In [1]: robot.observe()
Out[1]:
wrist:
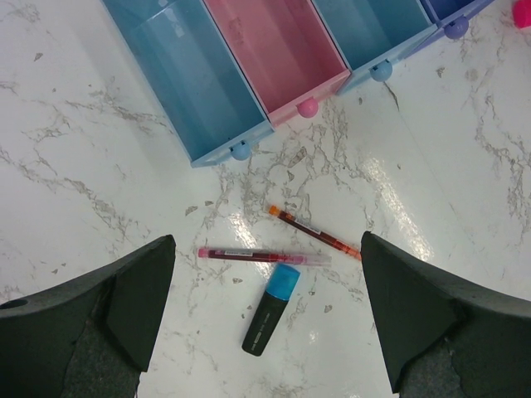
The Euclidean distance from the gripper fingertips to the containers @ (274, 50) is 24.6 cm.
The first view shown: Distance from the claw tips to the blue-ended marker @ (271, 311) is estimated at 21.8 cm.
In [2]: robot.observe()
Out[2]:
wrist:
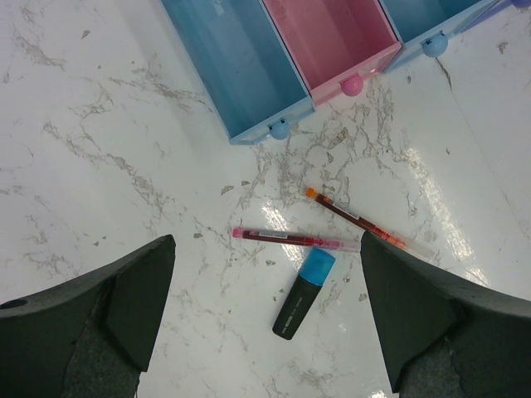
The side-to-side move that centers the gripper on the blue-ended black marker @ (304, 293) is 3.7 cm to the right.
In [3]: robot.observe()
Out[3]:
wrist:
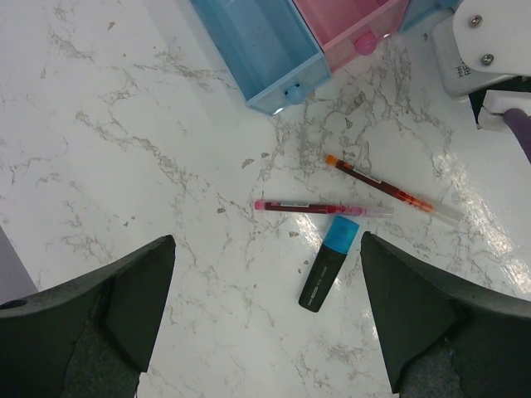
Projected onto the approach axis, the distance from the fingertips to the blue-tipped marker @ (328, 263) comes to 8.0 cm.
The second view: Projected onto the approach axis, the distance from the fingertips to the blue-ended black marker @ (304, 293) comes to 6.0 cm.
